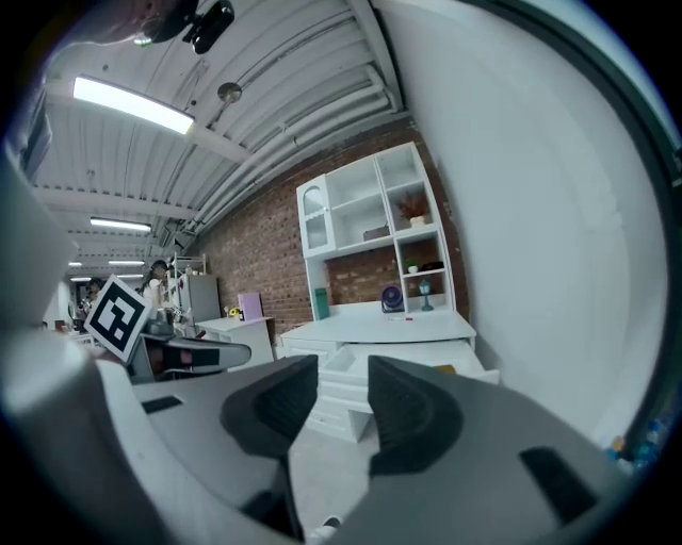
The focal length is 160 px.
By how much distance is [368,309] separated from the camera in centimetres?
129.3

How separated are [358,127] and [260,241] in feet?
5.800

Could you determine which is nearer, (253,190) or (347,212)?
(347,212)

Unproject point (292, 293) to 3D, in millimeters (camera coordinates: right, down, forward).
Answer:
(-557, 188, 1735)

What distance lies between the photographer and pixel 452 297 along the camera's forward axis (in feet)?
2.737

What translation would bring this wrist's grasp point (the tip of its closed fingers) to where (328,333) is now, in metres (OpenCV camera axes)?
(-0.071, 0.267, 0.761)

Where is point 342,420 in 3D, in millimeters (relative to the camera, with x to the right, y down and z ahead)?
(-1, 521, 465)

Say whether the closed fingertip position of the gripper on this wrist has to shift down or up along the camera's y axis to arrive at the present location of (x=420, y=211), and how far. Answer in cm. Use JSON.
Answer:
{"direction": "up", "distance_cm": 47.8}

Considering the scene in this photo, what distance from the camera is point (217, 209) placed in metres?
2.092

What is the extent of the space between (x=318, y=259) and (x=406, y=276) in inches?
29.36

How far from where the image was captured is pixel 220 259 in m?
2.431

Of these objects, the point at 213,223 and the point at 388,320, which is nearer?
the point at 388,320

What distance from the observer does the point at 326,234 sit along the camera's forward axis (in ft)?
3.888

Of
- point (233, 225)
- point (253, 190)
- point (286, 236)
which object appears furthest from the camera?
point (233, 225)

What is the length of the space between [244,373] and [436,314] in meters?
0.987

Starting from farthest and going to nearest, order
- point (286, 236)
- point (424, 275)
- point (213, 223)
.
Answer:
point (213, 223)
point (286, 236)
point (424, 275)

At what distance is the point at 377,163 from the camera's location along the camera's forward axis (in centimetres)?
100.7

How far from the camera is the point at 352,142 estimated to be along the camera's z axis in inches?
56.16

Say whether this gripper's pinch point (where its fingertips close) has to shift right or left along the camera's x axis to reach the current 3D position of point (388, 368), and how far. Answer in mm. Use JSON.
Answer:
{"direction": "right", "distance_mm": 32}

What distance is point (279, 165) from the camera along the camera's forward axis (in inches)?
63.87

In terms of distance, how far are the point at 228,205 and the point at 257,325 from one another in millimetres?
1877

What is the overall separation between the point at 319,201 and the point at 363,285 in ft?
2.613

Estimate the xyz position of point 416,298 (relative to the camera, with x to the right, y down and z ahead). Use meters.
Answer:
(0.545, 0.166, 1.131)

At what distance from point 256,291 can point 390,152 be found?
2119mm

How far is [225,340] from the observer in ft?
4.702

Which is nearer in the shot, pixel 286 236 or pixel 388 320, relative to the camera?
pixel 388 320

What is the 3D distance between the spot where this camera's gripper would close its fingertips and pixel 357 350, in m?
0.727
